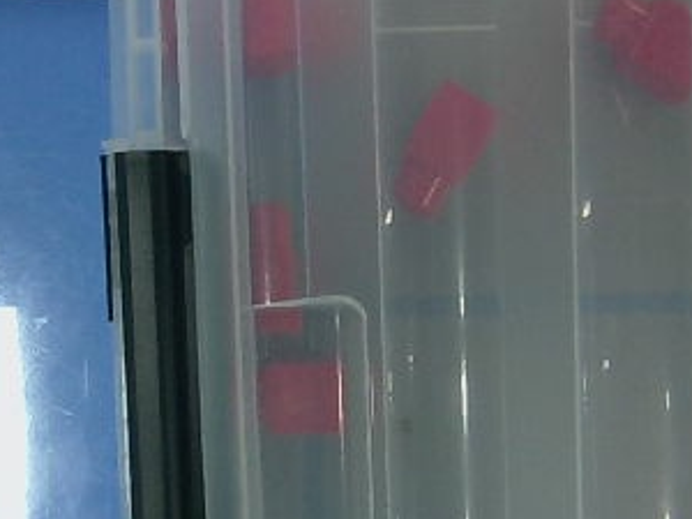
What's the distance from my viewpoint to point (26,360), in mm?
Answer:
482 mm.
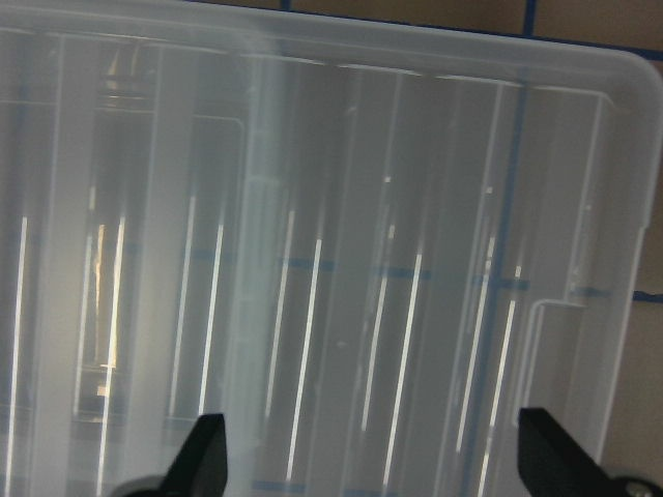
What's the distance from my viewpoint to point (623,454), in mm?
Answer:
511 mm.
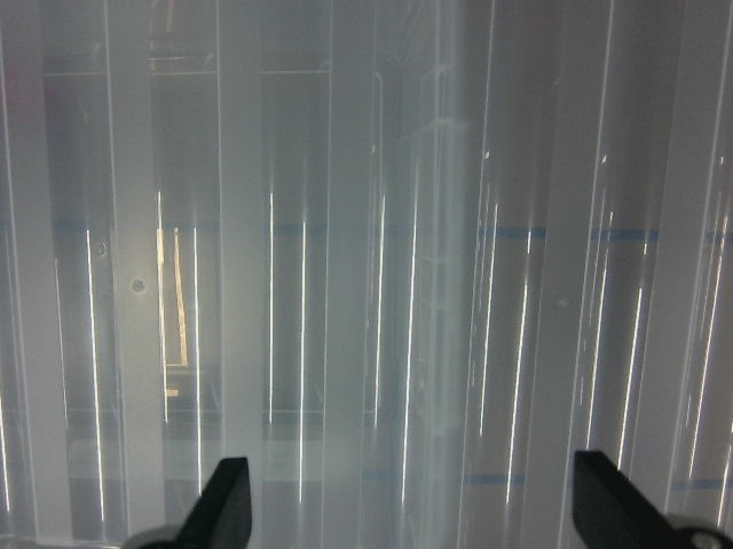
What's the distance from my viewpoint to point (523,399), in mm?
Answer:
326 mm.
